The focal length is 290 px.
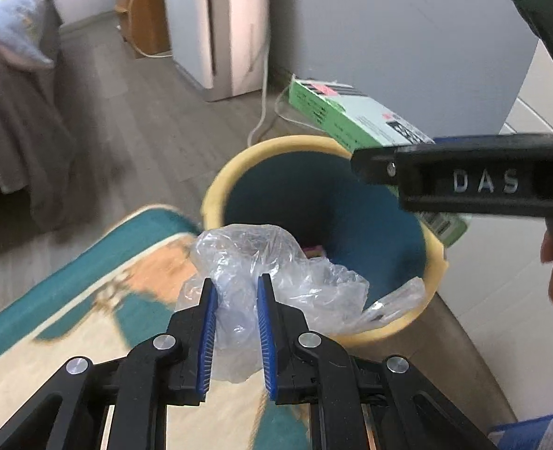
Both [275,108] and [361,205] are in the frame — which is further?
[275,108]

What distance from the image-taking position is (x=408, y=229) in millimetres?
333

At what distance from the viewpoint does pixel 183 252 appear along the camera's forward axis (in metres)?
0.278

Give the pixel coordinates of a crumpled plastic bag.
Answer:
(262,270)

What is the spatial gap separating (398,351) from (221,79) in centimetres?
88.6

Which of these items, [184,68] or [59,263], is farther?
[184,68]

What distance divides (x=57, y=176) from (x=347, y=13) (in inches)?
33.19

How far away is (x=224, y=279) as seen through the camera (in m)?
0.130

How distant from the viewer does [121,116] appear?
0.814 meters

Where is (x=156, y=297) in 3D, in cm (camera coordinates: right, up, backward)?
(-10.9, -6.8, -24.4)

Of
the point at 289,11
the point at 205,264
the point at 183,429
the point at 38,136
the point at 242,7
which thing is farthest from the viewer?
the point at 289,11

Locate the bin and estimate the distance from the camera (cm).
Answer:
(212, 192), 28.3 cm

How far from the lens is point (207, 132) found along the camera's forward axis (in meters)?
0.778

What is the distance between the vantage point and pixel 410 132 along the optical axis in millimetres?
158

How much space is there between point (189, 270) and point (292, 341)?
0.206 meters

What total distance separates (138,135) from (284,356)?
2.775 ft

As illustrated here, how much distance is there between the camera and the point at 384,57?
1.881ft

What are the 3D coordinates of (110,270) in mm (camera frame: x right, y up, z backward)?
(-162, -46, -249)

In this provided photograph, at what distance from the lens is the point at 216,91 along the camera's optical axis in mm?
862
